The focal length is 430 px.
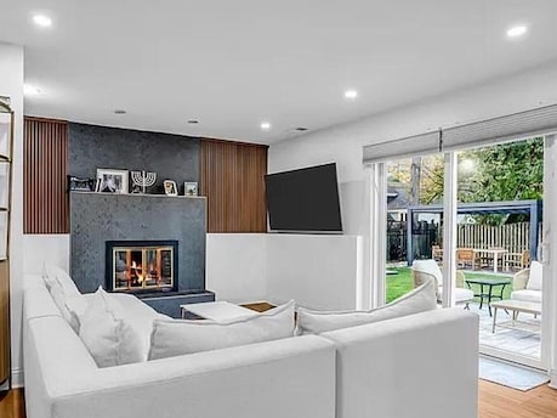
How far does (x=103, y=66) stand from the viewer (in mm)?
3448

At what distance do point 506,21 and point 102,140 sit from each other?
4.47 metres

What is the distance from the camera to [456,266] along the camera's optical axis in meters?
4.41

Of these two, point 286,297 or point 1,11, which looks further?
point 286,297

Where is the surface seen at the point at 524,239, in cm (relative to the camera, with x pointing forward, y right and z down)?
(390, 209, 27)

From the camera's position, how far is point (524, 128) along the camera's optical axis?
3.71 metres

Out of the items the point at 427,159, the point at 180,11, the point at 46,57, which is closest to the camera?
the point at 180,11

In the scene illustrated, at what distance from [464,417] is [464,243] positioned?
2.38 metres

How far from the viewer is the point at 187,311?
433cm

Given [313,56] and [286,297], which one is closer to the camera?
[313,56]

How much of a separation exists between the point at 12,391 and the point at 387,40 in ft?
11.6

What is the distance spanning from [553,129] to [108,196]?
4.53m

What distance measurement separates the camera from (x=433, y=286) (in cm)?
244

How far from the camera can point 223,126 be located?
5.63 meters

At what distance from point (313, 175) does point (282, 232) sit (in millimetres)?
1185

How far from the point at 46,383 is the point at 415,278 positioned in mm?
4339

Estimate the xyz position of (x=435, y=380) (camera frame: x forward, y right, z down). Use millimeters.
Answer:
(2115, 744, 825)

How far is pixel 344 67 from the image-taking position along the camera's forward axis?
11.8 feet

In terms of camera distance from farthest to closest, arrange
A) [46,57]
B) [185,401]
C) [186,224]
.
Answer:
[186,224] > [46,57] > [185,401]

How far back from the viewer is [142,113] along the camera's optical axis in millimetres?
4909

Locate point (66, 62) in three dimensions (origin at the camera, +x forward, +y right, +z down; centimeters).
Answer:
(333, -167, -114)

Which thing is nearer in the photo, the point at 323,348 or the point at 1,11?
the point at 323,348

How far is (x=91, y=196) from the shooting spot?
16.7 ft
